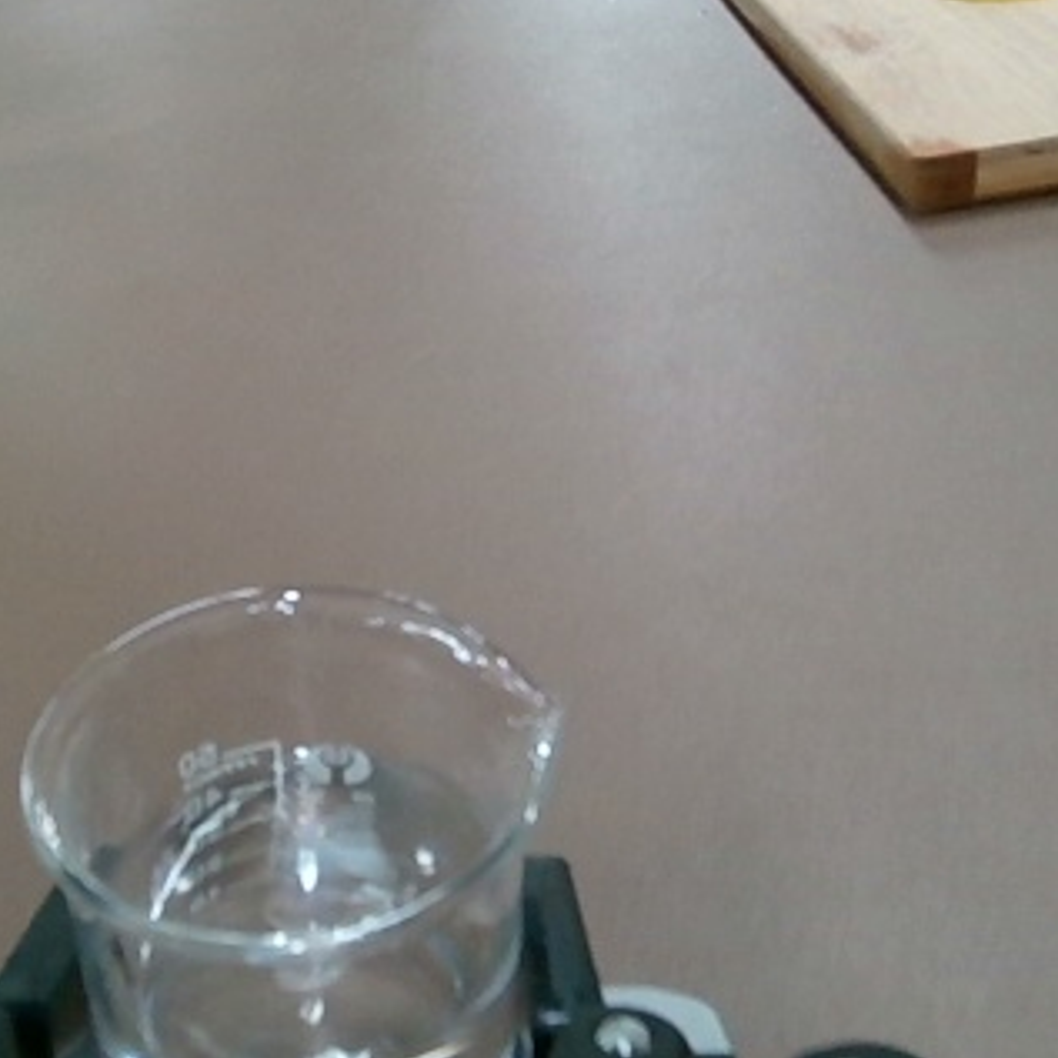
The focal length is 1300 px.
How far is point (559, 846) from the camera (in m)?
0.194
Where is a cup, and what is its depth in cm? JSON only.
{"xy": [288, 782], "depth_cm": 16.5}
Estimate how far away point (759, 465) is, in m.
0.265
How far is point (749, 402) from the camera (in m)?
0.285
